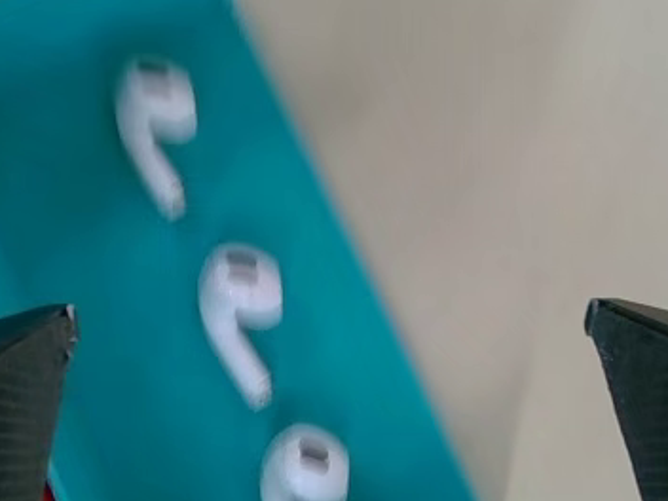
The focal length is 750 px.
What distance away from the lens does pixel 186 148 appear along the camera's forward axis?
0.202m

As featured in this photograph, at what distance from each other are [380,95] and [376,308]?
0.207ft

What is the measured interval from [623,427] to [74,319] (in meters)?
0.083

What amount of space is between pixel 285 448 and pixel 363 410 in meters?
0.024

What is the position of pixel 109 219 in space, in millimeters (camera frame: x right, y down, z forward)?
(-59, -8, 195)

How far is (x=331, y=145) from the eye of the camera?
21.3 cm

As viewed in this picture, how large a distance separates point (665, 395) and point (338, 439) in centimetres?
11.4

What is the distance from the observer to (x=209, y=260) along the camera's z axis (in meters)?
0.194

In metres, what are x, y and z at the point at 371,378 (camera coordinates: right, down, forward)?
(0.009, 0.034, 0.194)

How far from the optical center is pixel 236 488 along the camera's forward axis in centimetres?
18.1

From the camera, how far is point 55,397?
0.312 ft

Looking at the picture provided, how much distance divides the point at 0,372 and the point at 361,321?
13.0 centimetres

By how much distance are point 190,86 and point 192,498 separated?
0.352ft

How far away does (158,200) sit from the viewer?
195 mm

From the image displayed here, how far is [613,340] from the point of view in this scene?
0.320ft

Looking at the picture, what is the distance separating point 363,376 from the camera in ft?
0.637

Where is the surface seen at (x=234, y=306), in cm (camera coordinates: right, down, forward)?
(-2.5, 1.4, 18.5)

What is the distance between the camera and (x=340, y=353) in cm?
19.5
